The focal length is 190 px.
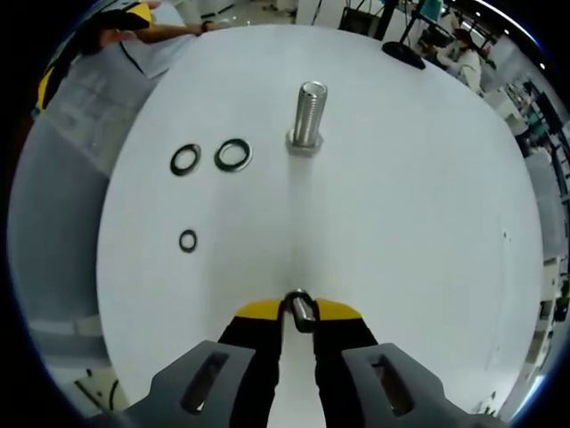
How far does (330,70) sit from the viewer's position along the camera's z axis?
0.200 metres

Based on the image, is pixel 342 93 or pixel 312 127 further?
pixel 342 93

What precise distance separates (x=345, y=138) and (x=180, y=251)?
18.1 centimetres

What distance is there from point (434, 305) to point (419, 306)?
0.071 ft

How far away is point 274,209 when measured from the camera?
5.78 inches

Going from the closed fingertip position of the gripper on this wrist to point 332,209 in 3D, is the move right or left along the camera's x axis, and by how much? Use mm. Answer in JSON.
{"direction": "right", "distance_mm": 29}

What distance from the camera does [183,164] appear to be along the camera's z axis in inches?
6.02

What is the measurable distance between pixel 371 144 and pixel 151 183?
22.4 cm

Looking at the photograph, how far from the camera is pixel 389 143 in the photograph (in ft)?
0.563

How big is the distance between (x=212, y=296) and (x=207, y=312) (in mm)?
15

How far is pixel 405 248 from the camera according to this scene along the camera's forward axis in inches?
5.70

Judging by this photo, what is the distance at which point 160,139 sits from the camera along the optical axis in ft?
0.526

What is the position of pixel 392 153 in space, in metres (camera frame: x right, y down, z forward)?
(0.104, -0.066, 0.168)

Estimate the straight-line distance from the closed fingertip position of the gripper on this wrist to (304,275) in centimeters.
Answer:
2.2

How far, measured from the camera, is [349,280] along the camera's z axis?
0.136 m

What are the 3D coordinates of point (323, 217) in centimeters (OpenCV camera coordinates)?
(2.5, -0.1, 14.8)

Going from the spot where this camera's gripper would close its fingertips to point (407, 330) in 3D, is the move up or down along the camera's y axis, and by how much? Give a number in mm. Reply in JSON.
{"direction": "down", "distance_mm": 41}

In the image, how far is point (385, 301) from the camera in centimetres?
13.3

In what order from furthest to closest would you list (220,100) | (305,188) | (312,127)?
(220,100) > (305,188) > (312,127)

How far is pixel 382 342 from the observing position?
0.404 feet

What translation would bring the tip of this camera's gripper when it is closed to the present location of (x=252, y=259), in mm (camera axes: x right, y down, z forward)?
(-33, -31, 11)

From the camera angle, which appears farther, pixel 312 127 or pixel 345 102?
pixel 345 102

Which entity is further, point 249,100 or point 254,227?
point 249,100

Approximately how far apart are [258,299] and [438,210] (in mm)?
194

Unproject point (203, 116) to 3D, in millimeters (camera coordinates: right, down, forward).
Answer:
(-97, -111, 169)

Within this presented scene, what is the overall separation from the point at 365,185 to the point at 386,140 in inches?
2.64

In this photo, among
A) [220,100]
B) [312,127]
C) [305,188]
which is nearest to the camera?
[312,127]
